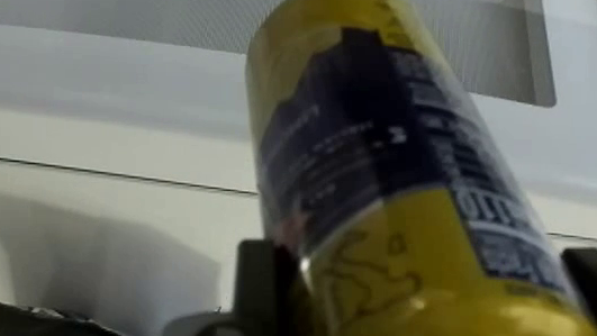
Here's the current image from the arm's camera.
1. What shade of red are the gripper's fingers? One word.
Black
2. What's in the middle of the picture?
a yellow and dark blue can
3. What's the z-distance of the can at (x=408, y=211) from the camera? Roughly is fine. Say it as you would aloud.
Six inches
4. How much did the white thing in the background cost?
I can't tell its price from the photo.
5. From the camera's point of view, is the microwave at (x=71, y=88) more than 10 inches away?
Yes
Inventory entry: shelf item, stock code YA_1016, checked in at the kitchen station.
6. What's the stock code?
YA_1016
